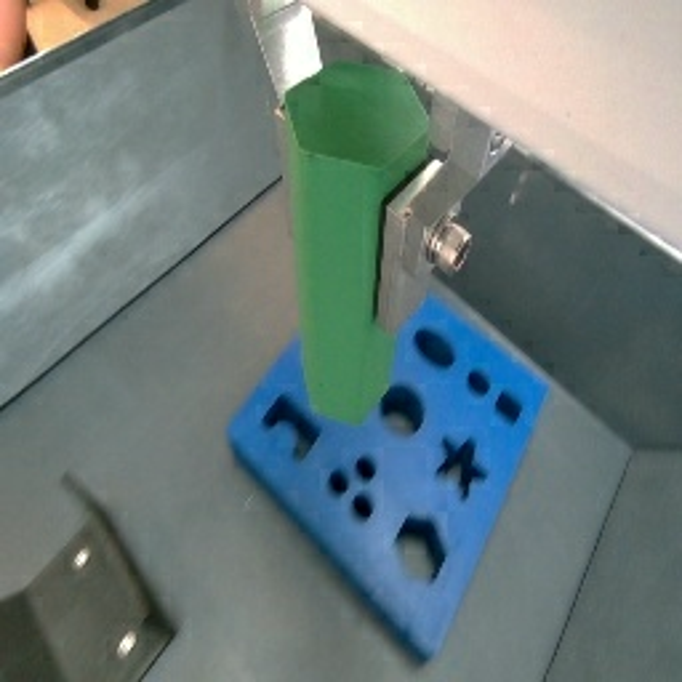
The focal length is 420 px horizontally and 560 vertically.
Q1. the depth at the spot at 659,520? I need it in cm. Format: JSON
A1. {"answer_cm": 37}

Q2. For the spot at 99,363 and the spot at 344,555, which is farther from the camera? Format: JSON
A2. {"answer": "spot at 99,363"}

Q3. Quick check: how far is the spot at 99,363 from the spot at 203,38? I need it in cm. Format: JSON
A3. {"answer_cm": 34}

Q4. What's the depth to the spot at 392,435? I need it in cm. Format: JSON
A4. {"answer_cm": 39}

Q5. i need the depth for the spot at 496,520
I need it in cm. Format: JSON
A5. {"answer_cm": 40}

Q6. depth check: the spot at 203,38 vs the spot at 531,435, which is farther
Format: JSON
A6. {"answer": "spot at 203,38"}

